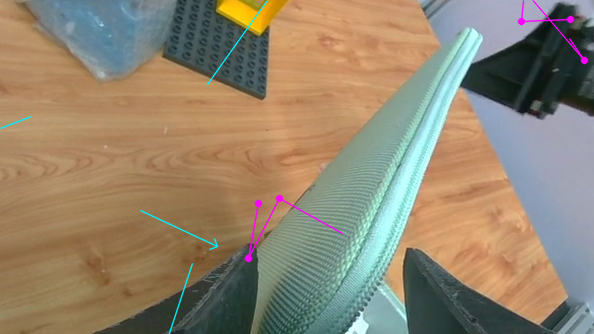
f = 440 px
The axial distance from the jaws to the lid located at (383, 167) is 1.5cm.
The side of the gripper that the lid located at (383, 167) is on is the right.
